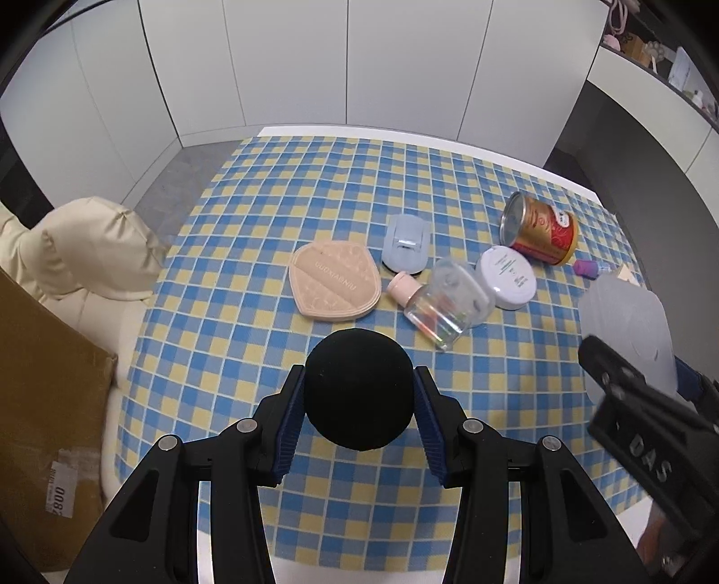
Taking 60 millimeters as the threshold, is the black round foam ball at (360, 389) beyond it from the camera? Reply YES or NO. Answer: YES.
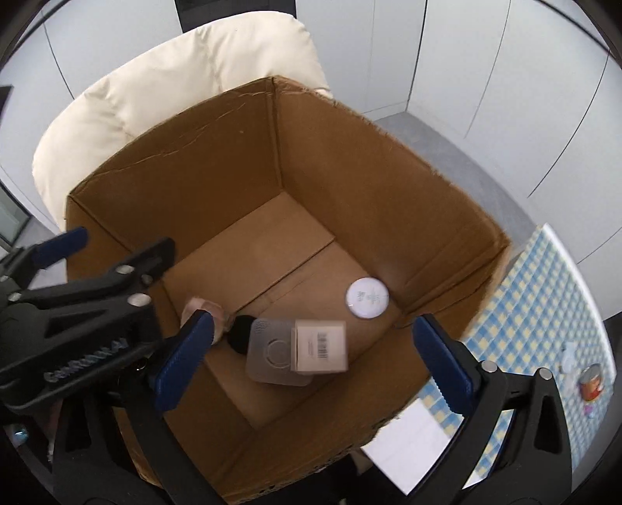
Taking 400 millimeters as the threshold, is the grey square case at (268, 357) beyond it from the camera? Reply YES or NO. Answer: NO.
